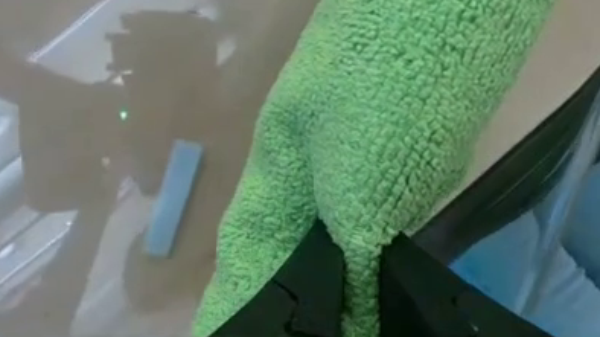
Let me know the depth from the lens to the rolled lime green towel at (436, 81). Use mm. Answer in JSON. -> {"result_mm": 92}
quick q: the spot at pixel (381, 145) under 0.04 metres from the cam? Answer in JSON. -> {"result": false}
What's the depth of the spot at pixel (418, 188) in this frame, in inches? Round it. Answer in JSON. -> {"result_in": 4}
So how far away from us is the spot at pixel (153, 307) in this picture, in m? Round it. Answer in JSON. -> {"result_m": 0.17}
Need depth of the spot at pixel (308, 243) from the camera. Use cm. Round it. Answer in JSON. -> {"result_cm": 9}
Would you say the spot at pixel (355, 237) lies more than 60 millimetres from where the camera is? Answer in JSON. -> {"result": true}
